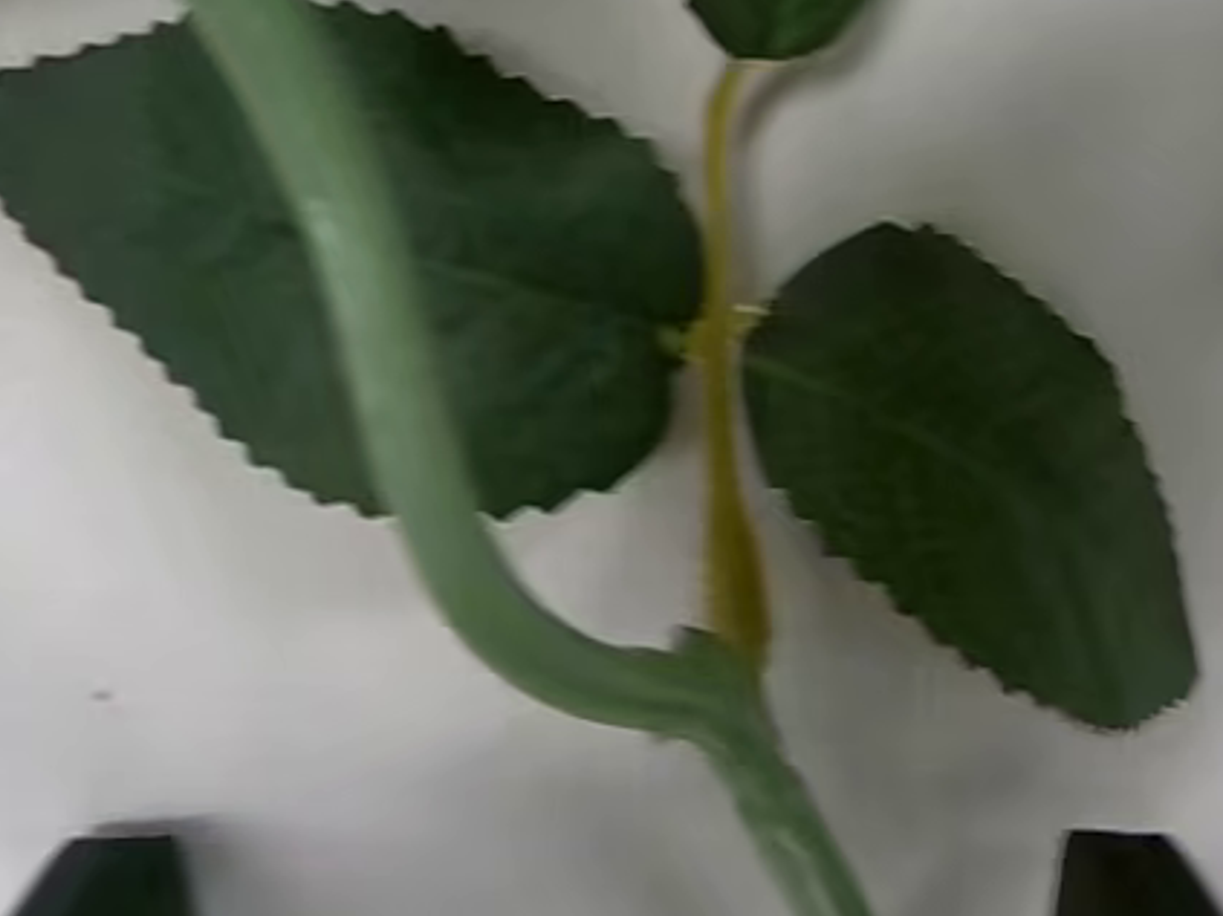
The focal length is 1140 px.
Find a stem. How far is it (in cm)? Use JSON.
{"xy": [735, 602], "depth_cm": 9.9}
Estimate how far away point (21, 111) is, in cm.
8.4
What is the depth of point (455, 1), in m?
0.087
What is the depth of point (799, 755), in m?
0.106
